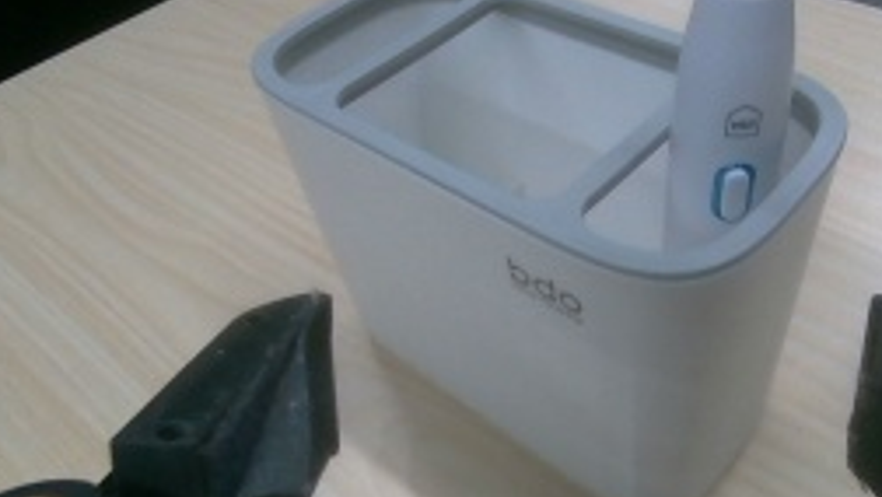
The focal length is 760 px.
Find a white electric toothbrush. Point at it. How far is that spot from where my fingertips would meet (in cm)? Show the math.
Where the fingertips would meet: pixel (583, 345), depth ≈ 11.2 cm
White electric toothbrush: pixel (733, 85), depth ≈ 14.5 cm
Ahead = object depth − fingertip depth = 14.5 − 11.2 = 3.3 cm
Right of the fingertips ≈ 3.1 cm
Down from the fingertips ≈ -4.7 cm
Total distance = √(ahead² + right² + down²) = √(3.3² + 3.1² + (-4.7)²) = 6.5 cm
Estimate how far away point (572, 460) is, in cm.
22.2
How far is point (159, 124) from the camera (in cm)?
39.2
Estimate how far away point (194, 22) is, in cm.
46.2
